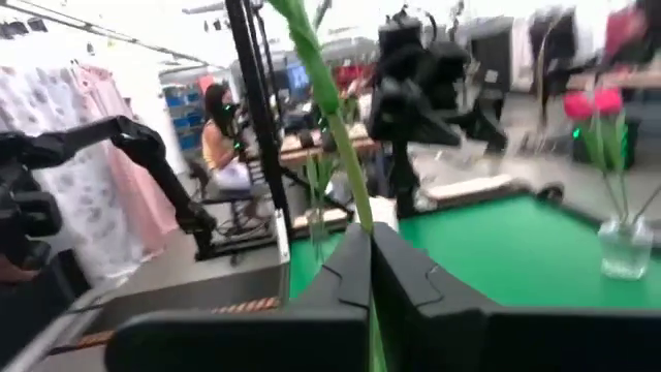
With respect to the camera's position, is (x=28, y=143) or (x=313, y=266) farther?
(x=313, y=266)

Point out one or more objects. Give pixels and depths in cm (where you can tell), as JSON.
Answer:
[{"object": "person", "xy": [223, 134]}, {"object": "thin green stem", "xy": [357, 180], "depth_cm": 11.3}]

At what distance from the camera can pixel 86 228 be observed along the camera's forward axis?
2.875 m

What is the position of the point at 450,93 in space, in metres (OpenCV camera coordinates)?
(0.155, -0.117, 0.427)

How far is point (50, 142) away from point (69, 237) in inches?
108.85

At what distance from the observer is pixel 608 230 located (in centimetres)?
61.0

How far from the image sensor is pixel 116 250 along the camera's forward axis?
125.24 inches

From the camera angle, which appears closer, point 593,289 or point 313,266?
point 593,289

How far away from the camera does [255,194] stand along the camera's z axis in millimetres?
2824

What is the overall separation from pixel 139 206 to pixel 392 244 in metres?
3.904

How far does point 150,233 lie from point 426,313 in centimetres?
403.2

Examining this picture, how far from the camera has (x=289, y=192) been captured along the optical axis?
3.246 feet

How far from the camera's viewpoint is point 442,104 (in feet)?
1.402

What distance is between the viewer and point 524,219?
84.5cm

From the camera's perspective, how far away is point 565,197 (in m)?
0.902

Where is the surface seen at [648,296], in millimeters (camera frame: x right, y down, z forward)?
(513, 179, 535)

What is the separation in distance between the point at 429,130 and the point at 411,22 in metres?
0.159

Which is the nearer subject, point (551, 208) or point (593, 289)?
point (593, 289)
